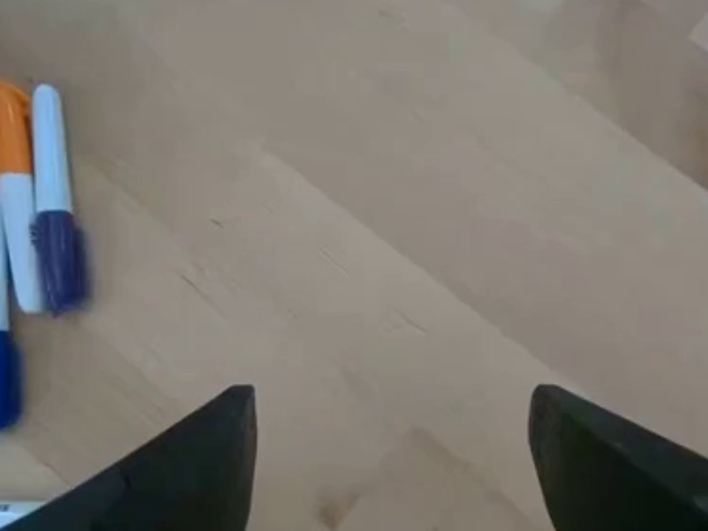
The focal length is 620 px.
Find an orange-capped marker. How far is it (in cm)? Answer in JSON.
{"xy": [8, 98], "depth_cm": 22.7}
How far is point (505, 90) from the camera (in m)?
0.24
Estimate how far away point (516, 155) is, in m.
0.24
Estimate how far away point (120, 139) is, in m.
0.23
